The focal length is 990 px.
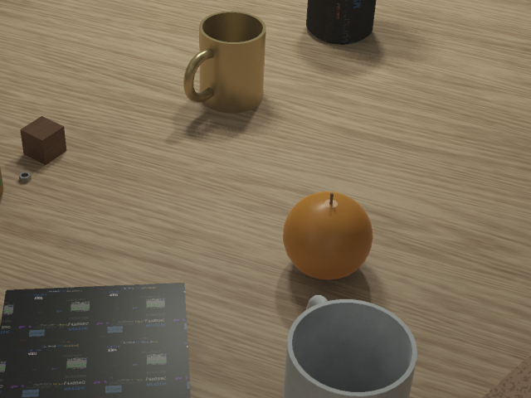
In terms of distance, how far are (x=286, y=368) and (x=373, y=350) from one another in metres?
0.07

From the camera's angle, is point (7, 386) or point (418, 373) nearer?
point (7, 386)

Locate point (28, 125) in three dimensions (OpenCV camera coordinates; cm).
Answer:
(-22.2, -6.9, 92.8)

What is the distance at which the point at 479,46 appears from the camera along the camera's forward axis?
1132 millimetres

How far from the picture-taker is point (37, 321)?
748mm

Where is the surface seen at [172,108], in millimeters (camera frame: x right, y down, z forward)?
(-94, -93, 1011)

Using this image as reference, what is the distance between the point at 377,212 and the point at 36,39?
459 mm

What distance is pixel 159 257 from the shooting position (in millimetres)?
836

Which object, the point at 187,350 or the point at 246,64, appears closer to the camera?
the point at 187,350

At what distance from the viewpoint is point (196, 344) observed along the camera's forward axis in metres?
0.76

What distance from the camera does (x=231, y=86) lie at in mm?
988

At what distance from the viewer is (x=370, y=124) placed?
100.2 centimetres

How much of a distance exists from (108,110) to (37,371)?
1.191ft

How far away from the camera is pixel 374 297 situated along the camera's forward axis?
31.84 inches

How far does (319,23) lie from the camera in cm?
111.1

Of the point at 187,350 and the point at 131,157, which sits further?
the point at 131,157

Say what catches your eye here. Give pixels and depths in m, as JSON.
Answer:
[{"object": "mug", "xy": [348, 352], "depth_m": 0.679}]

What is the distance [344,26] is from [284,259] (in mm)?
365
